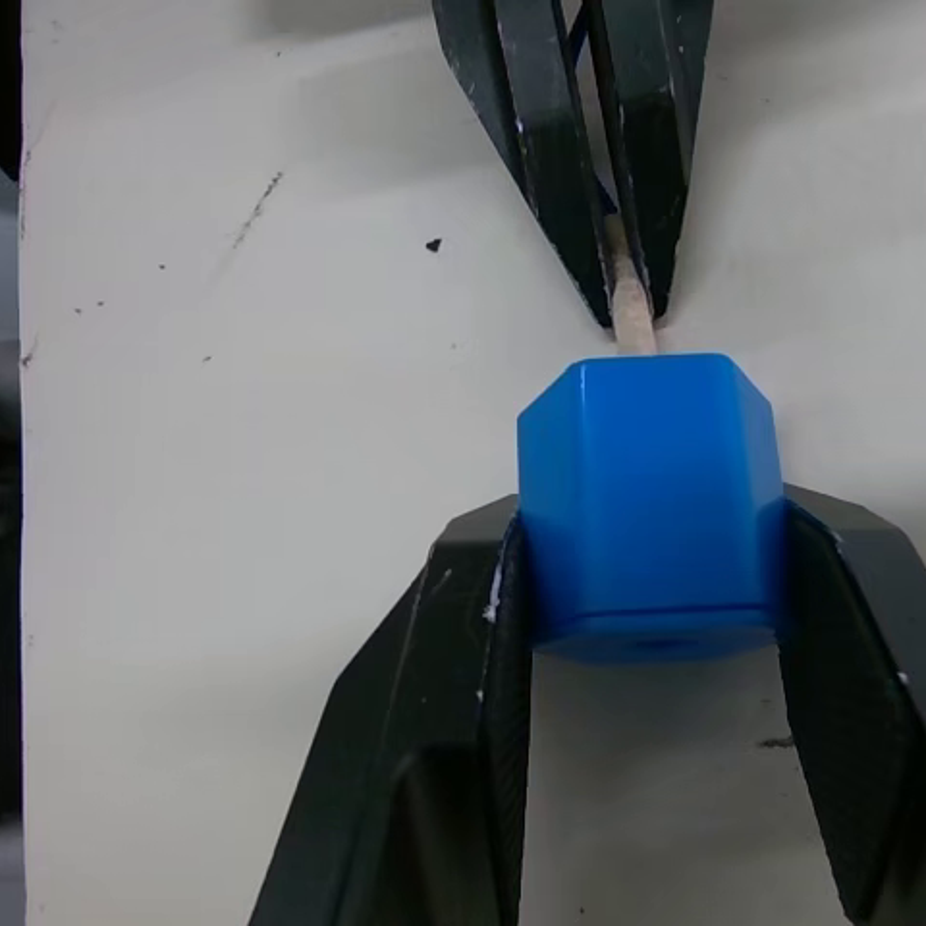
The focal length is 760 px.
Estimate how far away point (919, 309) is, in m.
0.11
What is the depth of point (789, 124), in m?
0.12
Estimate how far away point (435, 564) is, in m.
0.07
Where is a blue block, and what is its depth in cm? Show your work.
Position in the image: (649, 494)
Endpoints: (521, 514), (784, 502)
Apparent size = sqrt((784 - 521)^2 + (514 - 502)^2) = 263 px
Actual size ≈ 2.9 cm
Distance = focal length * actual size / apparent size = 760 * 2.9 / 263 = 8.4 cm
